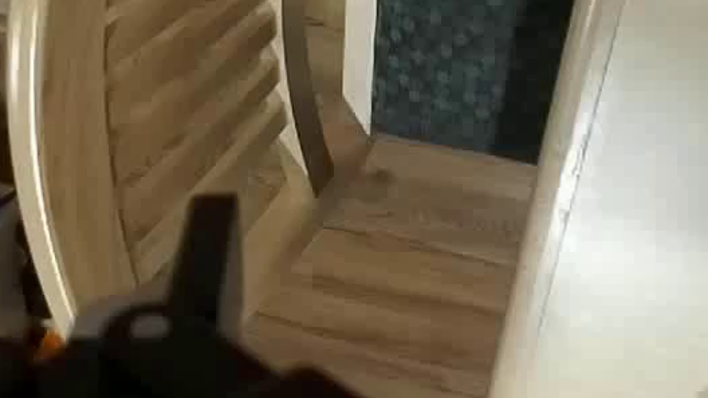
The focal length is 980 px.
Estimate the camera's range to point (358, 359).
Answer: The camera is 1.795 metres from point (358, 359).
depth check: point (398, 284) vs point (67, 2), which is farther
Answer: Point (398, 284).
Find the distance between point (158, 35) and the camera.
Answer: 0.655 metres, roughly.
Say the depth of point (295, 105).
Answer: Around 0.895 metres.
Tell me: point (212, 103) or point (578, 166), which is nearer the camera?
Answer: Point (578, 166) is in front.
